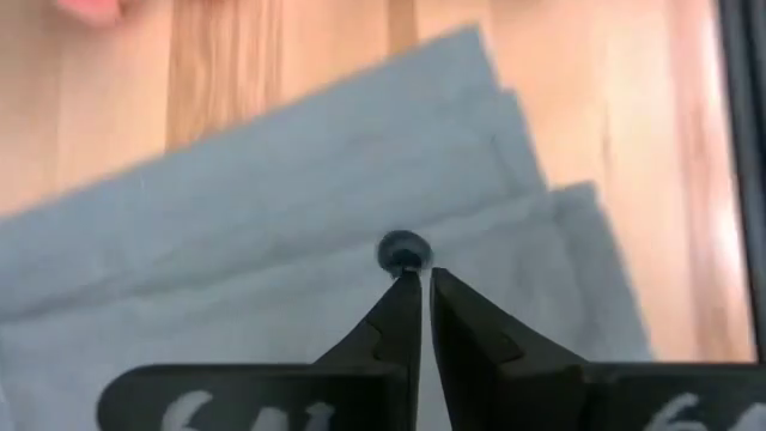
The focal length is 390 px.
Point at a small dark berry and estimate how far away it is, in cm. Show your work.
Pixel: (402, 250)
Edges: (377, 259), (429, 244)
Apparent size = sqrt((429 - 377)^2 + (259 - 244)^2) = 54 px
True size: about 2.0 cm
Depth = focal length * true size / apparent size = 390 * 2.0 / 54 = 14.4 cm
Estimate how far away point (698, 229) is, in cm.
15.7
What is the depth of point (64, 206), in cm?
14.7
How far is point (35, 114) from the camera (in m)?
0.153
